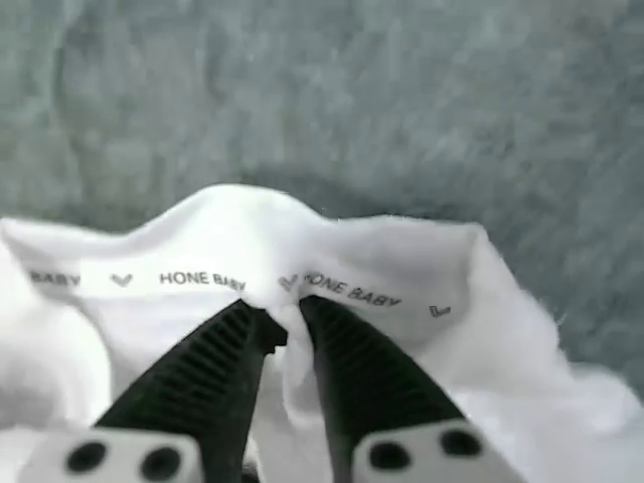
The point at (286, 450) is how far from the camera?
Approx. 135 mm.
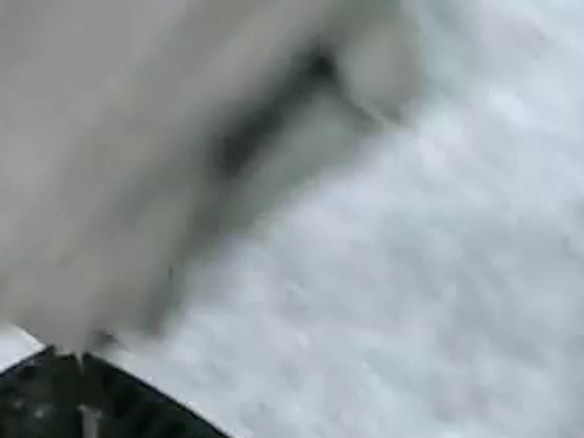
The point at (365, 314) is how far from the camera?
Approx. 179 mm.
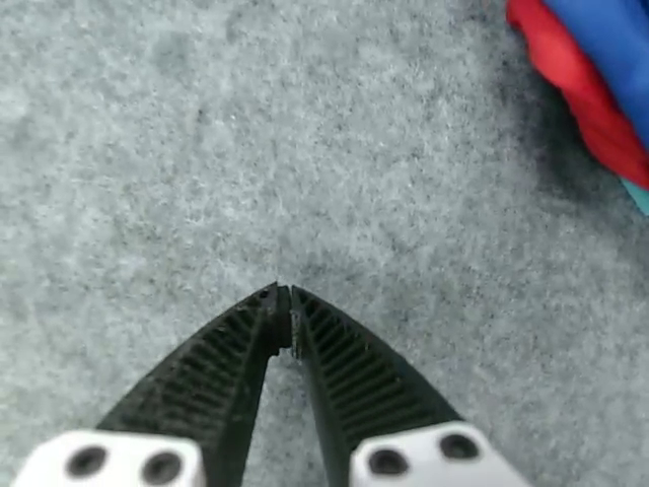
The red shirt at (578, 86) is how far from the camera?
Approx. 135 mm.
